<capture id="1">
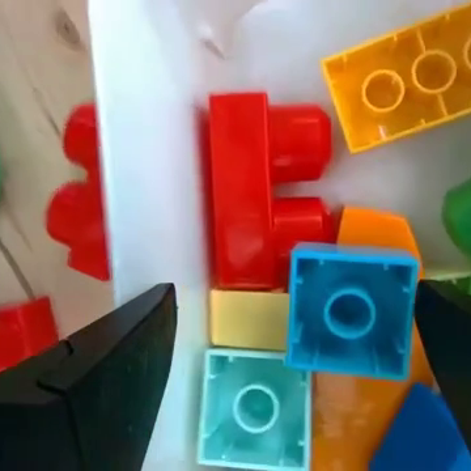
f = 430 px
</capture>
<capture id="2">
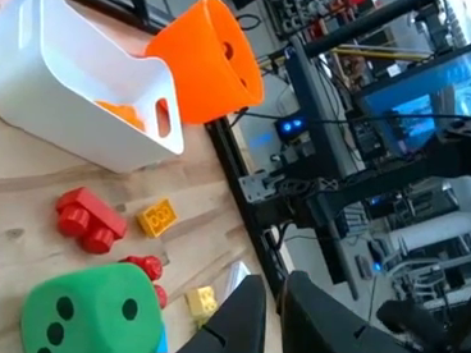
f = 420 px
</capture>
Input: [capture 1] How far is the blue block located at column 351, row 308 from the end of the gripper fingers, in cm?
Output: 1.5
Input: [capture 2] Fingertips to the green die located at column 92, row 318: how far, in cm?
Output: 21.3
